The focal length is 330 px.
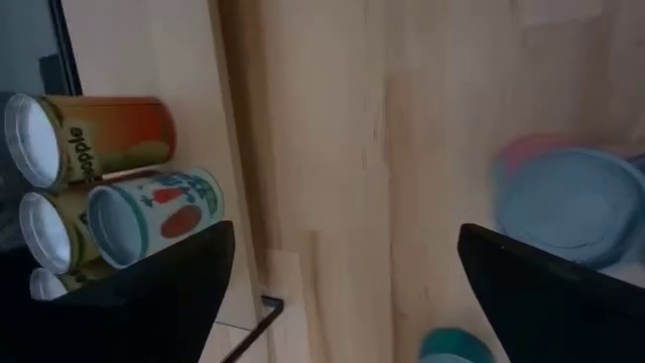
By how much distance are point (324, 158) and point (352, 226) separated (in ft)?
0.218

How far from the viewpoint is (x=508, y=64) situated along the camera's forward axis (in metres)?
0.221

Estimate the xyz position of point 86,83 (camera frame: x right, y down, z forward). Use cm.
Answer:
(-26.7, -11.4, 36.1)

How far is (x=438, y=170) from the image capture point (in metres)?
0.255

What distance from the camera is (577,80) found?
20.6cm

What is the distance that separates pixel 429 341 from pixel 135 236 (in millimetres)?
249

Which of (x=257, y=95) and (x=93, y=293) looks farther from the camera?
(x=257, y=95)

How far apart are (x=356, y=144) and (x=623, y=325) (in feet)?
0.764

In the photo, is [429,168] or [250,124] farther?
[250,124]

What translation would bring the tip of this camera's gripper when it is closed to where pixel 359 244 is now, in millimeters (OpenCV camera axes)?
(21, 35, 188)

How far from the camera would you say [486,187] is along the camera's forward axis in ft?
0.796

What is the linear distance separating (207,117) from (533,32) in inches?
10.12

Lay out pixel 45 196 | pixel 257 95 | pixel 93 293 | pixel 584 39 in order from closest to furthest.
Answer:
pixel 93 293, pixel 584 39, pixel 45 196, pixel 257 95

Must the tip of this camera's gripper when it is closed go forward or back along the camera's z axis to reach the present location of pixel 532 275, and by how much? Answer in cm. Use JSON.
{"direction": "back", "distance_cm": 3.4}

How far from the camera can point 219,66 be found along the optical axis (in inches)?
10.92

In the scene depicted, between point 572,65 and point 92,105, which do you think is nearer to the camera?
point 572,65

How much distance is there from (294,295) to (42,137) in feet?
0.826

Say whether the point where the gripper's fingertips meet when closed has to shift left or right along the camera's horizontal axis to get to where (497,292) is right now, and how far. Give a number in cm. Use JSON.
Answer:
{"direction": "right", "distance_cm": 3.7}

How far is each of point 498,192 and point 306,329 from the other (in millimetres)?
254

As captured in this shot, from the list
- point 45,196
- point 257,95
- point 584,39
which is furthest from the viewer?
point 257,95

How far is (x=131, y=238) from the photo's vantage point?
0.768ft

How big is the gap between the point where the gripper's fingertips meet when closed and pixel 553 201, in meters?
0.113

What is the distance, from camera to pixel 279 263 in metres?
0.342

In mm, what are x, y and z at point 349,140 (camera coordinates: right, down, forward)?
(21, -38, 282)

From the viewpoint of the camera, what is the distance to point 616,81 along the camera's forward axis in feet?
0.651

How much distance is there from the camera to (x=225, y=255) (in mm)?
96

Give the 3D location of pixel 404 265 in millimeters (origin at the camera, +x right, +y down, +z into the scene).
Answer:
(69, 70, 283)
